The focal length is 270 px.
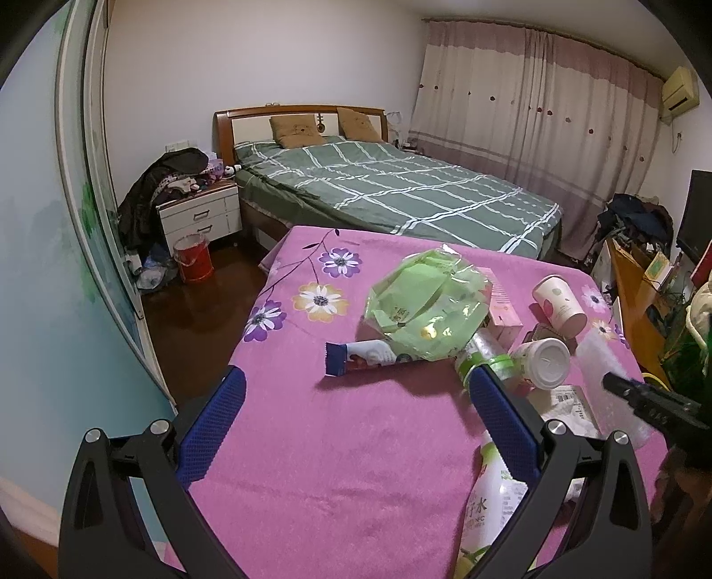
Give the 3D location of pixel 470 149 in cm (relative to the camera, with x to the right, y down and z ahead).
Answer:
(140.3, -172.8, 274.8)

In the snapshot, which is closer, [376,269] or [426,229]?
[376,269]

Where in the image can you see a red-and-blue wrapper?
(361, 356)

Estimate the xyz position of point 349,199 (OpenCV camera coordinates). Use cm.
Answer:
(-1.7, -43.6, 121.9)

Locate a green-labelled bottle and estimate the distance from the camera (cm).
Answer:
(484,503), 13.5 cm

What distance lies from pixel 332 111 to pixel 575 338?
2721mm

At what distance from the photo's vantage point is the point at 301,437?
0.21m

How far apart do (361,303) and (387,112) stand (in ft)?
10.71

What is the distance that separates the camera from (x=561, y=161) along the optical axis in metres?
2.03

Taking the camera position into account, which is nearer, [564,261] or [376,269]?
[376,269]

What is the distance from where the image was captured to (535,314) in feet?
1.18

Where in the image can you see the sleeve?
[600, 364]

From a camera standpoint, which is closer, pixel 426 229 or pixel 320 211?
pixel 426 229

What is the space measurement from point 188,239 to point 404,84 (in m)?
3.06

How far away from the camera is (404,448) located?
8.28 inches

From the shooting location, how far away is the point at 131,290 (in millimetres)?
1172

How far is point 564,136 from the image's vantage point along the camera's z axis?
186.9 cm

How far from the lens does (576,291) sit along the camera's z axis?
0.41 metres

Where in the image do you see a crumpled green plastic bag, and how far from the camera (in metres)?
(422,307), 0.288 metres

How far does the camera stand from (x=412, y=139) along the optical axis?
321.9cm

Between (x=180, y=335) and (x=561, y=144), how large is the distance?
12.075ft
